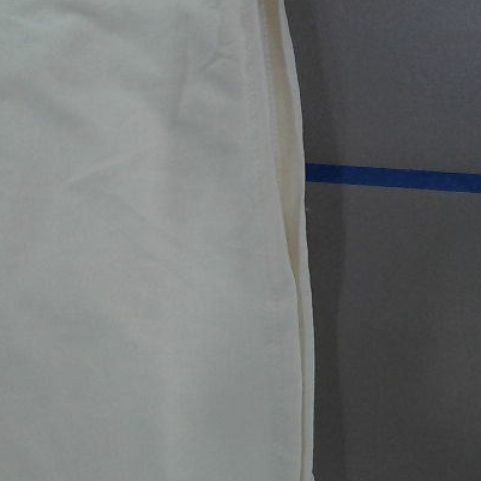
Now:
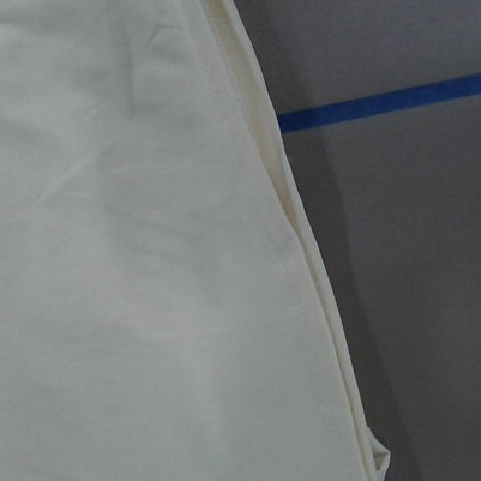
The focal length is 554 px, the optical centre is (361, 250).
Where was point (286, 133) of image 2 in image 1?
[309, 182]
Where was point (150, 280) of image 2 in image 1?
[148, 284]
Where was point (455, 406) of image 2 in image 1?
[400, 476]
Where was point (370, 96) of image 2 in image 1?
[395, 169]
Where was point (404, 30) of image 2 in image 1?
[442, 118]
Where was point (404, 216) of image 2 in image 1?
[398, 288]
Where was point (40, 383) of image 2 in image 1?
[19, 352]
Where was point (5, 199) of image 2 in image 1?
[33, 175]
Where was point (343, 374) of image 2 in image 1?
[304, 421]
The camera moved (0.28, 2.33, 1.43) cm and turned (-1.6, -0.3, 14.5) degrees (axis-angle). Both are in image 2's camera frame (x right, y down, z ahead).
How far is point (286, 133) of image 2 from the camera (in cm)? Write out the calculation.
In image 1: (309, 182)
Lens distortion: small
Corrected for the turn = (309, 182) rotated by (1.6, 0.3, -14.5) degrees = (294, 181)
Parallax in y = 181 - 133 = 48 px
Pixels from centre = 181 - 250 = -69 px
Depth = (focal length × move down - pixels from centre × move ahead) / parallax = (554 × 2.33 - (-69) × 1.43) / 48 = (1290.82 - (-98.67)) / 48 = 1389.49 / 48 = 28.9 cm
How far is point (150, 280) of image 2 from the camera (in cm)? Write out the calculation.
In image 1: (148, 284)
Lens distortion: small
Corrected for the turn = (148, 284) rotated by (1.6, 0.3, -14.5) degrees = (165, 320)
Parallax in y = 320 - 280 = 40 px
Pixels from centre = 320 - 250 = 70 px
Depth = (focal length × move down - pixels from centre × move ahead) / parallax = (554 × 2.33 - 70 × 1.43) / 40 = (1290.82 - 100.1) / 40 = 1190.72 / 40 = 29.8 cm
